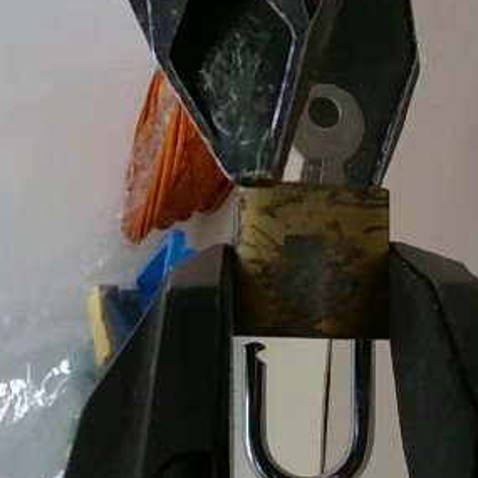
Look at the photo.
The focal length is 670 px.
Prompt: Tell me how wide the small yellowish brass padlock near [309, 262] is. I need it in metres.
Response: About 0.02 m across.

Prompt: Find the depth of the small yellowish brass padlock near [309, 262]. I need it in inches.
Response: The camera is 4 in from the small yellowish brass padlock near [309, 262].

